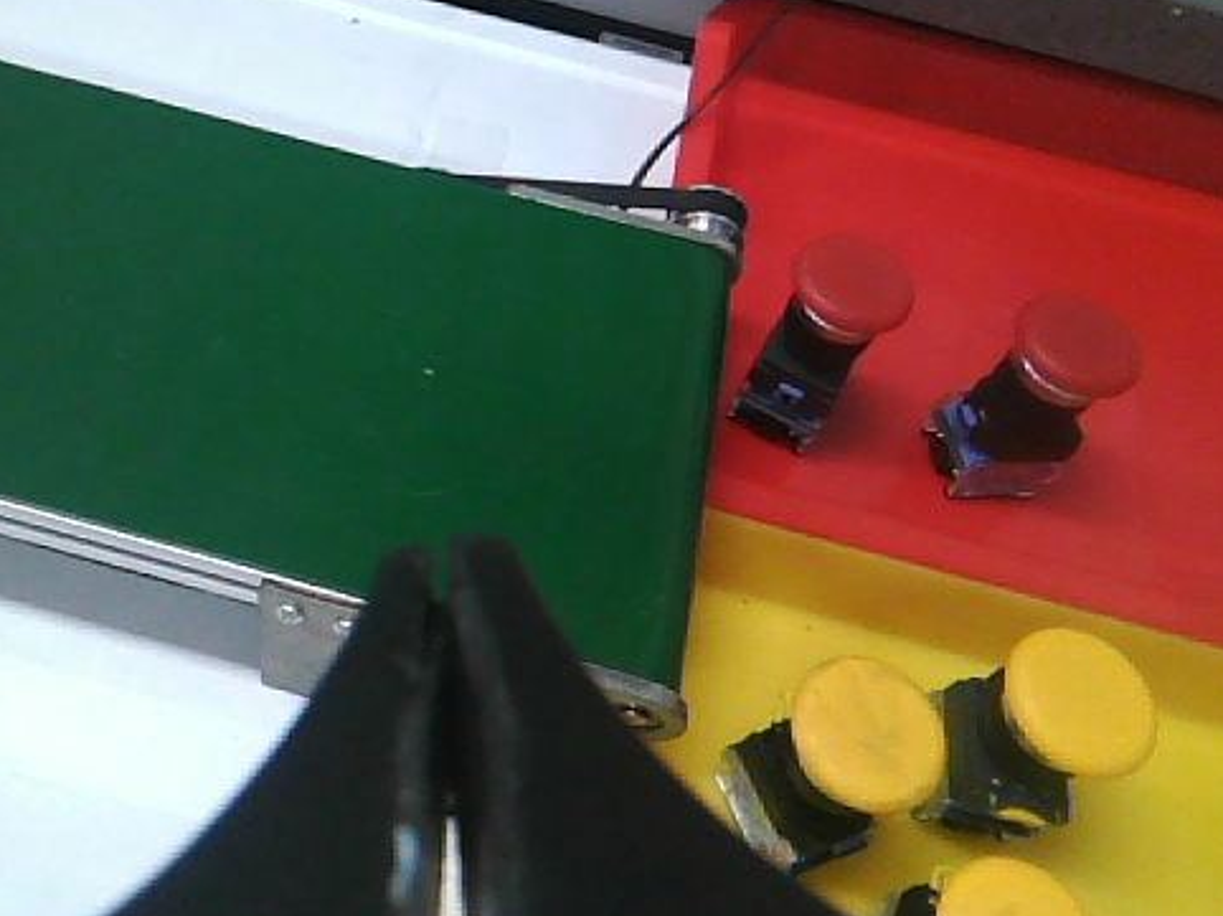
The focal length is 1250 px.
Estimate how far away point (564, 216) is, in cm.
40.2
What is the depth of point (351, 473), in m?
0.341
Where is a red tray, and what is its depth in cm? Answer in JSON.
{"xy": [843, 133], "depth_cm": 53.8}
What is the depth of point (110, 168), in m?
0.394
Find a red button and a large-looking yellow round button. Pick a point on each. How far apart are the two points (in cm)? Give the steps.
Red button: pixel (851, 280), depth ≈ 38.9 cm
Large-looking yellow round button: pixel (866, 734), depth ≈ 30.4 cm
Difference in the image plane ≈ 11.4 cm
Depth difference = 38.9 − 30.4 = 8.5 cm
Straight-line distance = √(difference in the image plane² + depth difference²) = √(11.4² + 8.5²) = 14.2 cm
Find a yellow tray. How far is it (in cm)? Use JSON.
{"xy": [1148, 851], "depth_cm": 37.1}
